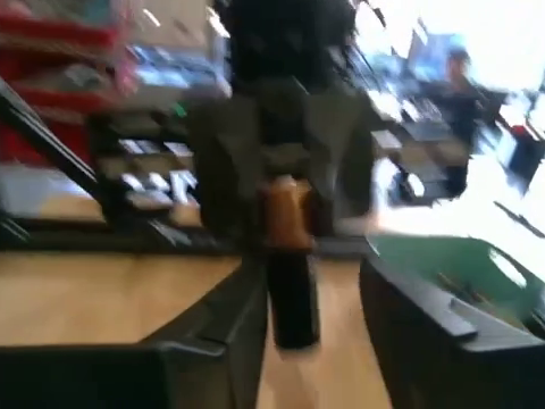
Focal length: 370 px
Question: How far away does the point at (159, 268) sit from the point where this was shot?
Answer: 52.1 centimetres.

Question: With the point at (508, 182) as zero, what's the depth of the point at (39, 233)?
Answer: -257.8 centimetres.

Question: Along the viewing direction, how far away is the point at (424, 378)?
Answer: 6.8 centimetres.

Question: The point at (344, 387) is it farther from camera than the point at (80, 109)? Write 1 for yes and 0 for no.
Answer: 0

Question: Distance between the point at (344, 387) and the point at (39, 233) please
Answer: 46.3 centimetres.

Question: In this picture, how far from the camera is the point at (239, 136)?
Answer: 14.1 centimetres.

